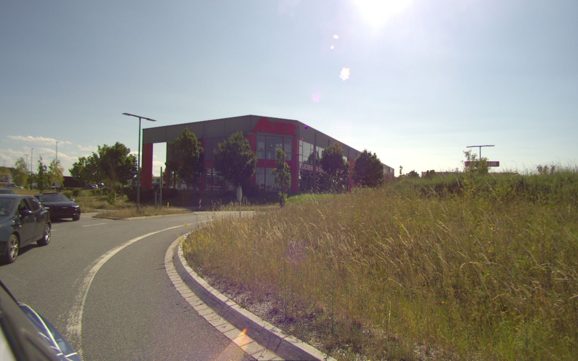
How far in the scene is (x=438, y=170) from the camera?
990 cm

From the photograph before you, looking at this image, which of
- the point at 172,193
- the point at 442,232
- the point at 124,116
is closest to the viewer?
the point at 442,232

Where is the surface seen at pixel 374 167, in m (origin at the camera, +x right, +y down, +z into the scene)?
(17.57, -2.35, 58.91)

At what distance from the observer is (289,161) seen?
151 feet

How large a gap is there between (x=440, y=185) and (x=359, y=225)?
4.50m

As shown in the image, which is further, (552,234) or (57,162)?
(57,162)

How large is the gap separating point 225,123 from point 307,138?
44.1 ft

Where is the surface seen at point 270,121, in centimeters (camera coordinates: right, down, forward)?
(-205, -819, 4383)

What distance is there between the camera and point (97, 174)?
46041 mm

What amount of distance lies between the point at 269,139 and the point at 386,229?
42.1m

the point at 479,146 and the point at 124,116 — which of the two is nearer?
the point at 124,116

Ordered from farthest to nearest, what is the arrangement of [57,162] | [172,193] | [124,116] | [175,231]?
[57,162]
[172,193]
[124,116]
[175,231]

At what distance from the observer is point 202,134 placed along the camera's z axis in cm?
4672

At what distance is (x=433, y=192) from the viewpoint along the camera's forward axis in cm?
928

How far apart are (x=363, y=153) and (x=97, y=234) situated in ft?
176

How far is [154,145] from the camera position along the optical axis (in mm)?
52384

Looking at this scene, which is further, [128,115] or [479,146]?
[479,146]

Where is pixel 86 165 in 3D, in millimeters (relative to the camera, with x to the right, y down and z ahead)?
(-29672, -2049, 44993)

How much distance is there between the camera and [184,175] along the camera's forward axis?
123 feet

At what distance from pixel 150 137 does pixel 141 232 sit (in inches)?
1796

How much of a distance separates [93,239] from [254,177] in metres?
32.8

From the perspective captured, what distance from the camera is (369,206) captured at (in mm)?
9536

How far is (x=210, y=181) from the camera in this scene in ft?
149
